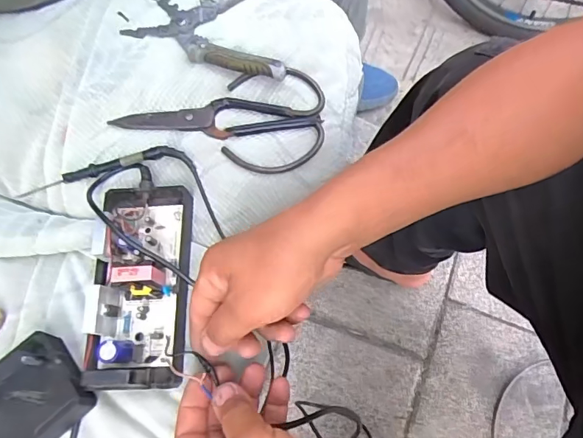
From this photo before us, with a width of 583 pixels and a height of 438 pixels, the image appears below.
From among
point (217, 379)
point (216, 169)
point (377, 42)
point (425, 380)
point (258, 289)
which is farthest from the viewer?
point (377, 42)

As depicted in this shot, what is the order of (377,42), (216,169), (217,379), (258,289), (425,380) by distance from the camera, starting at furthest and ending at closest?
(377,42) > (425,380) > (216,169) > (217,379) > (258,289)

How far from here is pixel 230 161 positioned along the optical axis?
432 mm

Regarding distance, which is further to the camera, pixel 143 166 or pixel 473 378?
pixel 473 378

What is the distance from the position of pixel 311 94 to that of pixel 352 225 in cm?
17.9

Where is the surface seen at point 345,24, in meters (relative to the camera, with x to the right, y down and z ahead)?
(0.058, -0.206, 0.489)

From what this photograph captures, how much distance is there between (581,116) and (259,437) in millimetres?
303

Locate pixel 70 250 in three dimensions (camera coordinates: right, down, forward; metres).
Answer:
(-0.203, 0.029, 0.435)

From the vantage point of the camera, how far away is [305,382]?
0.764 m

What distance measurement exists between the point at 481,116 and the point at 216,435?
0.997 ft

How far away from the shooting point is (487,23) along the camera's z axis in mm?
1086

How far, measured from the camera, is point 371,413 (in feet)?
2.467

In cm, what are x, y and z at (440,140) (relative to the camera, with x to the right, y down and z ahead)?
(10.2, -5.4, 31.2)

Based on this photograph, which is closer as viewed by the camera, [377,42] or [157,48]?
[157,48]

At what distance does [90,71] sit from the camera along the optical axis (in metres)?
0.466

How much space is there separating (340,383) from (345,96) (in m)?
0.509

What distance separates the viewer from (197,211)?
435mm

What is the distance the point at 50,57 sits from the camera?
1.555 ft

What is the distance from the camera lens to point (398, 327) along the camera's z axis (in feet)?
2.630

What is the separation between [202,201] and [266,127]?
9.2 cm

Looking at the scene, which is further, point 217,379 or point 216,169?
point 216,169

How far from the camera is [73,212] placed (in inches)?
18.25

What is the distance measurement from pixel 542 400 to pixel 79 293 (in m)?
0.747
